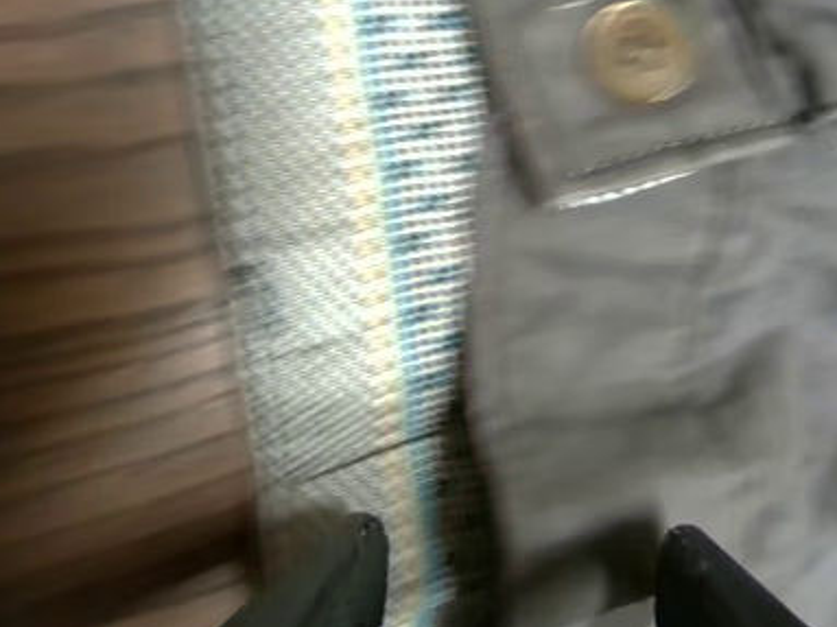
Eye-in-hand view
Which direction, up or down in its own view, must the hand go to point right at the button?
up
Determine the axial distance between the fingertips and the button. Use m.
0.06
hmm, the button... left of my hand or right?
right
